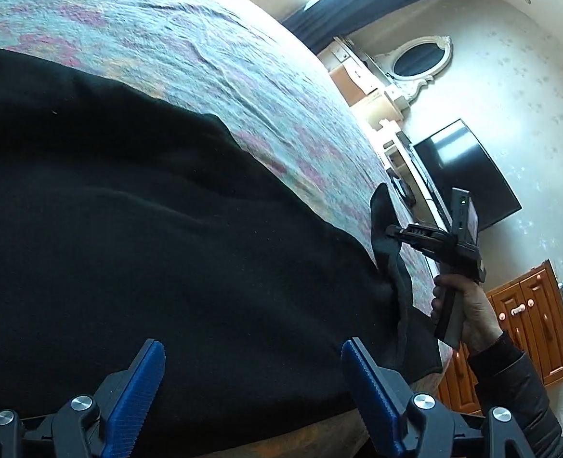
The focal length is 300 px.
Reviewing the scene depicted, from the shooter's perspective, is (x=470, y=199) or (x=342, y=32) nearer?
(x=470, y=199)

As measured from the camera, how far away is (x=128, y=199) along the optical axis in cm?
14.4

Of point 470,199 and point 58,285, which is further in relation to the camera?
point 470,199

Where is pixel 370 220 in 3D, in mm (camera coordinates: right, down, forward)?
(165, -18, 535)

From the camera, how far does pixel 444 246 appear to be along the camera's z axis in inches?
14.38

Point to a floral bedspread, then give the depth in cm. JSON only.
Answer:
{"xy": [165, 25], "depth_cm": 33.4}

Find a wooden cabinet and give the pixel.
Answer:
(530, 324)

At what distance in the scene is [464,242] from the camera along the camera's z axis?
0.355 meters

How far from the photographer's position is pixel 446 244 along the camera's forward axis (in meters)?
0.364

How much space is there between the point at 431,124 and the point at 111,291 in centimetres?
264.0

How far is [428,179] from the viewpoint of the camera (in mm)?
1885

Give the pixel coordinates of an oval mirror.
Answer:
(419, 56)

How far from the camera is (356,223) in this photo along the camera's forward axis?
0.460 metres

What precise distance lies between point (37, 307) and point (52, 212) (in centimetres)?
4.6

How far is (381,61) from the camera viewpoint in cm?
263.9

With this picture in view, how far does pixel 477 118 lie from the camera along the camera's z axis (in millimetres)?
1877

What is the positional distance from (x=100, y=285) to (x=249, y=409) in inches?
3.95

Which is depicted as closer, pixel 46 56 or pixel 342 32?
pixel 46 56

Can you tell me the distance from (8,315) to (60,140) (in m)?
0.098

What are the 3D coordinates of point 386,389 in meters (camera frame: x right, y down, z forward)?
(0.034, 0.048, 0.077)
